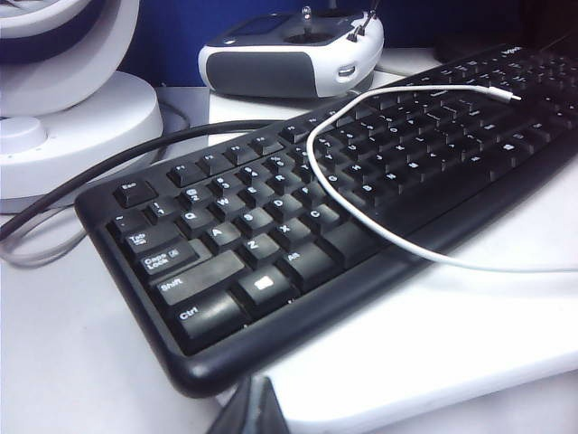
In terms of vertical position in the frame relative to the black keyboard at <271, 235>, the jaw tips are further down.
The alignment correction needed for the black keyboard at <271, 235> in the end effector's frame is 0.004 m to the left and 0.024 m down.
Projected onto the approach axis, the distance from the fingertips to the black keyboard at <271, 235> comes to 0.105 m.
